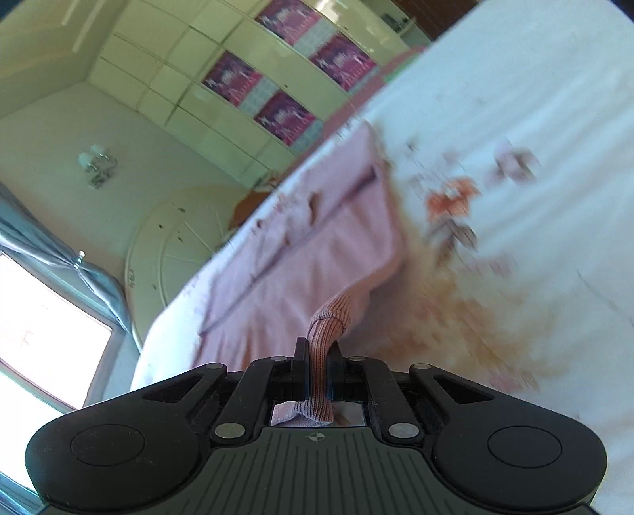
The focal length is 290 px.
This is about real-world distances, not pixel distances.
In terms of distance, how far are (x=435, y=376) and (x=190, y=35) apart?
2.912 meters

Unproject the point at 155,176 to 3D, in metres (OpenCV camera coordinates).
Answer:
(-1.264, -0.767, 1.970)

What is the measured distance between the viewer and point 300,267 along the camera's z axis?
403mm

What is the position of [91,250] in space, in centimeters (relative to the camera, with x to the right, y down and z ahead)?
(-127.2, -14.2, 131.2)

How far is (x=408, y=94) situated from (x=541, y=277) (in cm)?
43.3

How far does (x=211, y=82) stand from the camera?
82.66 inches

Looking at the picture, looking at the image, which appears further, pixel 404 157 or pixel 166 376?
pixel 166 376

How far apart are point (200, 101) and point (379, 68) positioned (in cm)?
161.0

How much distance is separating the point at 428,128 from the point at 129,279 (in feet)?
5.100

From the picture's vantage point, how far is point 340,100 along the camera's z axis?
2270 mm

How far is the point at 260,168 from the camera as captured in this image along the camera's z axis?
8.859 feet

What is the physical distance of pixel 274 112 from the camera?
7.695ft

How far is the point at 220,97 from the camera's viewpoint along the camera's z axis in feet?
7.237

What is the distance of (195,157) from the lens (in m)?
2.488

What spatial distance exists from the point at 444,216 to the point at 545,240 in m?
0.099

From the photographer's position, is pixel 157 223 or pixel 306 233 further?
pixel 157 223

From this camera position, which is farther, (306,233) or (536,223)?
(306,233)

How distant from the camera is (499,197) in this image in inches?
7.82

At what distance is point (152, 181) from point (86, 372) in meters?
1.477

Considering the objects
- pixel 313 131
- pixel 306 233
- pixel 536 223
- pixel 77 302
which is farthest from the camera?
pixel 313 131

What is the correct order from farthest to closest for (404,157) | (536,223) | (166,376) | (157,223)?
1. (157,223)
2. (166,376)
3. (404,157)
4. (536,223)

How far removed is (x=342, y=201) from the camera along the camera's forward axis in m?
0.406

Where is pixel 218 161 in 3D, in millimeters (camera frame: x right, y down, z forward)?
(-960, -1113, 2627)
